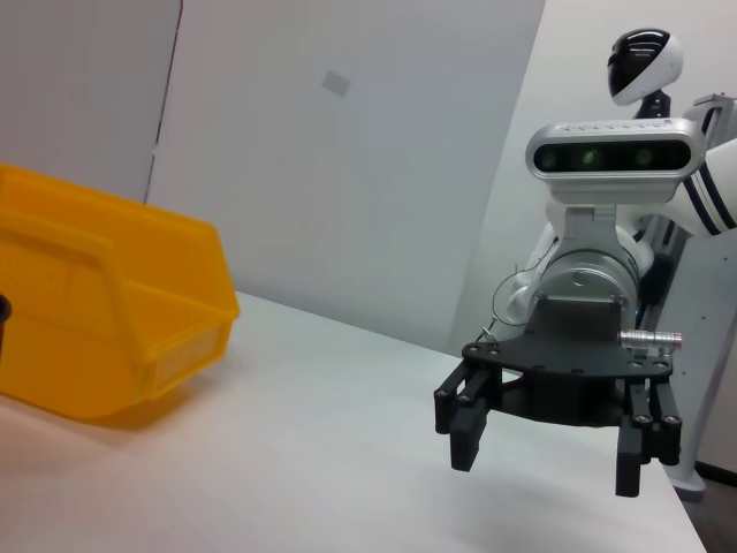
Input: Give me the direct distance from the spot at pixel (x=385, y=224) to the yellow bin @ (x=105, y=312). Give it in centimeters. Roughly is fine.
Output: 45 cm.
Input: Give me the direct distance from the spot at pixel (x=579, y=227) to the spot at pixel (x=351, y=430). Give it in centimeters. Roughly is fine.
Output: 23 cm.
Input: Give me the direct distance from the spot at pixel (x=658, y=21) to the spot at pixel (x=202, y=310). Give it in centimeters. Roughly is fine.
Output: 209 cm.
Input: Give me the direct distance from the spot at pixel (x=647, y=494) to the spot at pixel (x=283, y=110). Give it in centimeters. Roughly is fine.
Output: 54 cm.
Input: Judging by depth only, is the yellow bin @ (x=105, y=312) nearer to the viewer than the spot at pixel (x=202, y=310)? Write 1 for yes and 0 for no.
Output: 1
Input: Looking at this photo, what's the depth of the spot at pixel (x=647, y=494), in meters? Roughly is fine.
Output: 0.55 m.
